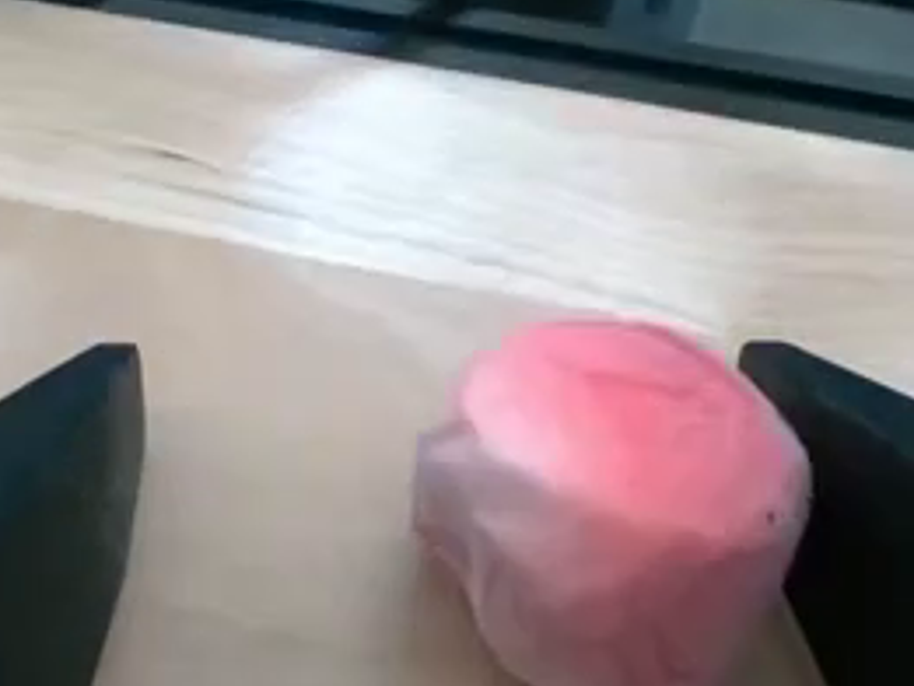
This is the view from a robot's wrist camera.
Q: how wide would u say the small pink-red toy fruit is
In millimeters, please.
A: 27 mm
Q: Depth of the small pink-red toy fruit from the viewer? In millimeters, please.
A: 79 mm
